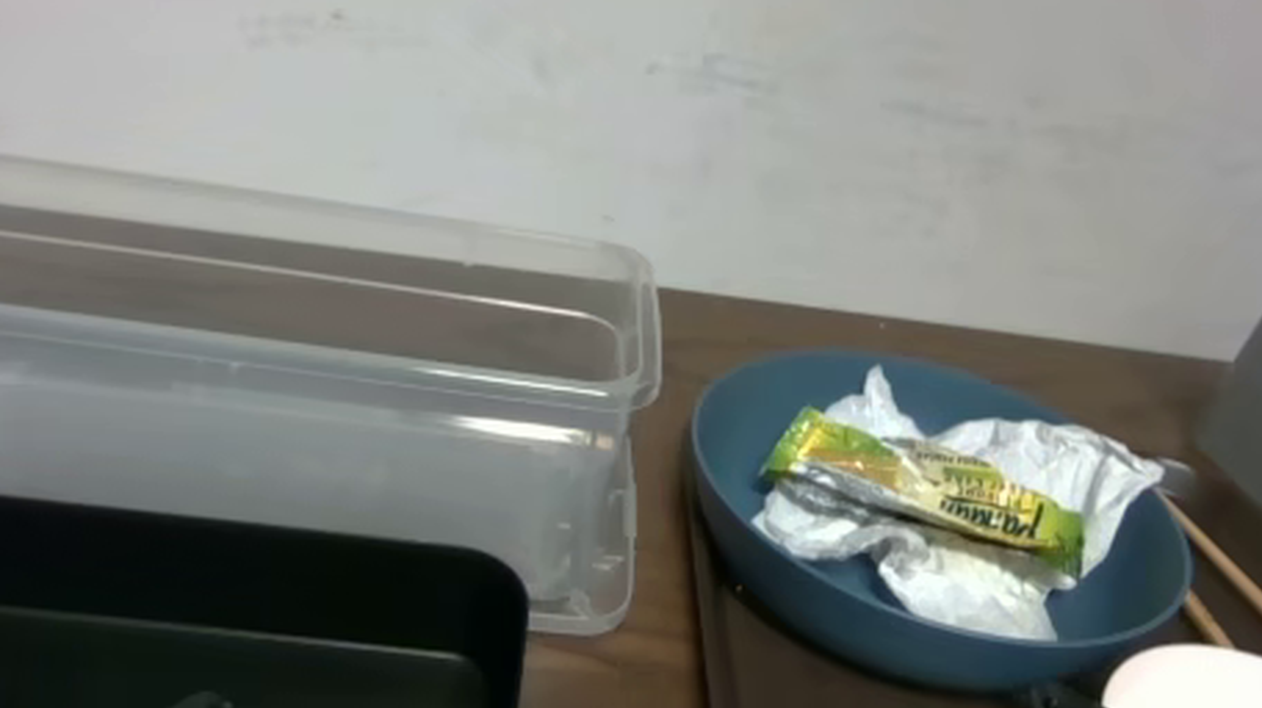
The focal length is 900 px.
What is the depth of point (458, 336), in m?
0.397
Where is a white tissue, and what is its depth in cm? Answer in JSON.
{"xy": [967, 584], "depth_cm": 36.1}
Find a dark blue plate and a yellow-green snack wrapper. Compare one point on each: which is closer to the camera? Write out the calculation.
Dark blue plate: pixel (831, 598), depth ~ 31.3 cm
Yellow-green snack wrapper: pixel (920, 482), depth ~ 39.8 cm
Compare the depths: 31.3 < 39.8
Closer to the camera: dark blue plate
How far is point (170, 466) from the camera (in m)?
0.307
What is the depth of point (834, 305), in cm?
63.1
